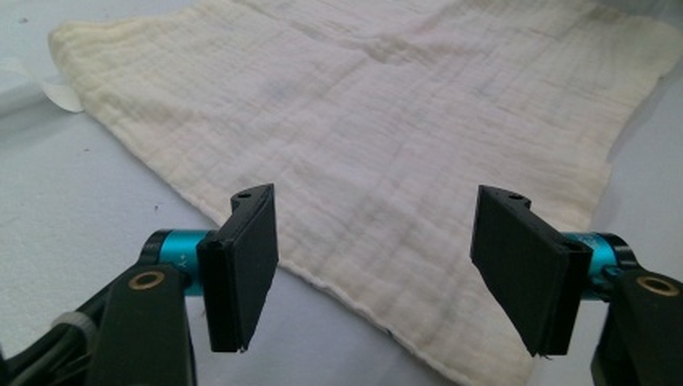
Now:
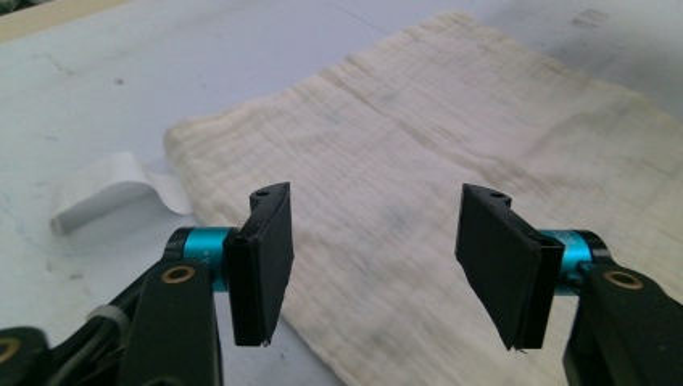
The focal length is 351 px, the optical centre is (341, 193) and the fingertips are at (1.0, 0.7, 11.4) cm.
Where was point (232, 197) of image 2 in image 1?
[119, 88]
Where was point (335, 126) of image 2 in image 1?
[229, 32]
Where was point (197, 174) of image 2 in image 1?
[82, 71]
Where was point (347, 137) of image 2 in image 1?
[239, 39]
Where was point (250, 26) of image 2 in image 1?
out of view
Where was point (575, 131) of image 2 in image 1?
[466, 12]
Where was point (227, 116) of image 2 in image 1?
[118, 26]
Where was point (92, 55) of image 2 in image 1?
out of view
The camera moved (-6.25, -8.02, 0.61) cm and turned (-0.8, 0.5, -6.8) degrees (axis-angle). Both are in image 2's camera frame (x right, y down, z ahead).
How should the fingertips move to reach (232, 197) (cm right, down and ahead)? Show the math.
Same point in image 1: (119, 88)
Lens distortion: small
Corrected for the turn = (119, 88) rotated by (0.8, -0.5, 6.8) degrees = (128, 56)
Shift in y = 56 − 197 = -141 px
Pixels from centre = 56 − 193 = -137 px
Depth = (focal length × move down − pixels from centre × move ahead) ÷ shift = (351 × (-8.02) − (-137) × 0.61) ÷ (-141) = (-2815.02 − (-83.57)) ÷ (-141) = -2731.45 ÷ (-141) = 19.4 cm
Right of the camera = (x − centre x) × depth ÷ focal length = (232 − 341) × 19.4 ÷ 351 = -6.0 cm
Down from the camera = (y − centre y) × depth ÷ focal length = (197 − 193) × 19.4 ÷ 351 = 0.2 cm
From the fingertips = (right, down, depth) − fingertips = (-6.0, 0.2, 19.4) − (1.0, 0.7, 11.4) = (-7.0, -0.5, 8.0) cm
Between the fingers? no
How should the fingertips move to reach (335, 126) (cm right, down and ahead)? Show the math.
Same point in image 1: (229, 32)
Lens distortion: small
Corrected for the turn = (229, 32) rotated by (0.8, -0.5, 6.8) degrees = (245, 13)
Shift in y = 13 − 126 = -113 px
Pixels from centre = 13 − 193 = -180 px
Depth = (focal length × move down − pixels from centre × move ahead) ÷ shift = (351 × (-8.02) − (-180) × 0.61) ÷ (-113) = (-2815.02 − (-109.8)) ÷ (-113) = -2705.22 ÷ (-113) = 23.9 cm
Right of the camera = (x − centre x) × depth ÷ focal length = (335 − 341) × 23.9 ÷ 351 = -0.4 cm
Down from the camera = (y − centre y) × depth ÷ focal length = (126 − 193) × 23.9 ÷ 351 = -4.6 cm
From the fingertips = (right, down, depth) − fingertips = (-0.4, -4.6, 23.9) − (1.0, 0.7, 11.4) = (-1.4, -5.3, 12.5) cm
Between the fingers? no
